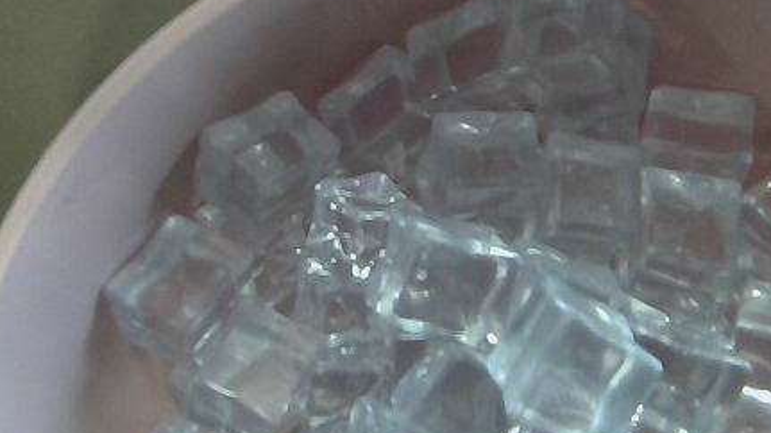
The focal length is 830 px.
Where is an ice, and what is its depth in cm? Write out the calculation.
Pixel: (698, 129)
Opposite edges: (645, 123), (753, 139)
Span in pixels = √((753 − 645)² + (139 − 123)²) = 109 px
Actual span ≈ 2.3 cm
Distance from the camera = focal length × actual span / span in pixels = 830 × 2.3 / 109 = 17.5 cm
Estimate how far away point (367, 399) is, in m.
0.17
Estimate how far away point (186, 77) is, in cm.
14.1
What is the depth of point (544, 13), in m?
0.16
